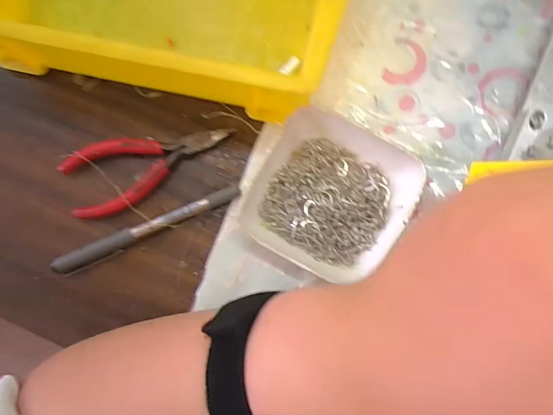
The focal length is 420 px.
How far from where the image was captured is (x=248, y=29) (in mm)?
301

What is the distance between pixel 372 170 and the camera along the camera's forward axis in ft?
0.932

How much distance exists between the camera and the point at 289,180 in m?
0.277

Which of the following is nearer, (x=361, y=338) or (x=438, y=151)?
(x=361, y=338)

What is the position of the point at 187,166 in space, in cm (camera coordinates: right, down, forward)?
(-6.4, -3.0, 29.5)

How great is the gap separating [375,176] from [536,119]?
3.89 inches

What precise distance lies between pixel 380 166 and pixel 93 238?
0.203 meters

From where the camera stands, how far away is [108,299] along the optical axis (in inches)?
11.11

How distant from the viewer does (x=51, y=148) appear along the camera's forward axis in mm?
293

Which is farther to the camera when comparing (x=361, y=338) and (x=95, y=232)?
(x=95, y=232)

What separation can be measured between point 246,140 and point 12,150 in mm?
173

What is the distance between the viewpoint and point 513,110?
0.292 meters

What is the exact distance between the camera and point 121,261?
0.283 metres

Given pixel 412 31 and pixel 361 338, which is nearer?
pixel 361 338

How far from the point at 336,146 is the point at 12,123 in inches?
9.22

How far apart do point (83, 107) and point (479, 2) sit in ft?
0.961

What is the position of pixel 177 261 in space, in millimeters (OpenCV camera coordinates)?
(-69, 37, 286)

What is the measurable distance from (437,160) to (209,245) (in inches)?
6.55

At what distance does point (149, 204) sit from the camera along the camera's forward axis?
0.286 meters

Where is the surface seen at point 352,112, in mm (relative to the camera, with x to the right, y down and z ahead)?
(53, -66, 293)

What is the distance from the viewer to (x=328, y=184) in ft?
0.905
